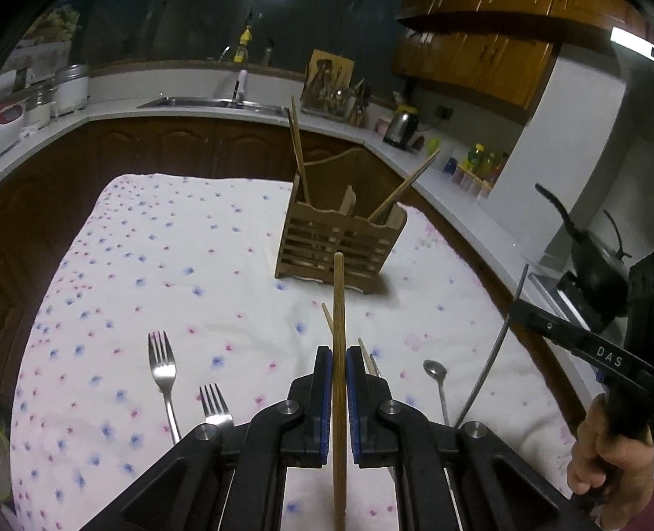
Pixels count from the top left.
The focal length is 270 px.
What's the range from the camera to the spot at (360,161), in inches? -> About 14 in.
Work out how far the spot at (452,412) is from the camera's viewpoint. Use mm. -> About 280 mm.
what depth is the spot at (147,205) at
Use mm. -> About 424 mm.
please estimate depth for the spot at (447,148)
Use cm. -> About 121 cm.
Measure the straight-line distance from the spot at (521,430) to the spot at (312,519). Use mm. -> About 324 mm.
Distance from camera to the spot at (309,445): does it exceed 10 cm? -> No.
